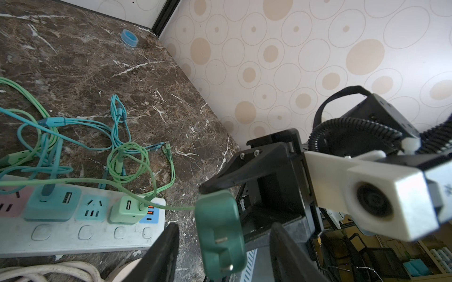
> Is the strip of image to the left of the white power strip wider than the strip to its right?
1. yes
2. no
2.
> Does nudging the teal adapter @ x=48, y=202 on its left side, as the camera sees it, move it farther or closer, relative to the green plug?
1. farther
2. closer
2.
> Where should a robot be, right or left of the white power strip, to pull it away from the side edge of the picture it's nearest?
1. left
2. right
2.
> If this photo were mirrored by mistake, on which side of the green plug would the teal adapter @ x=48, y=202 appear, left or right?
1. left
2. right
2.
> To nudge the pale green adapter @ x=127, y=211 with the gripper, which way should the gripper head, left or right, from the camera's view?
1. right
2. left
2.
> If a sensor reports each object's distance from the lens in meters, which reading would be higher, the green plug or the teal adapter @ x=48, y=202?
1. the teal adapter
2. the green plug
1.
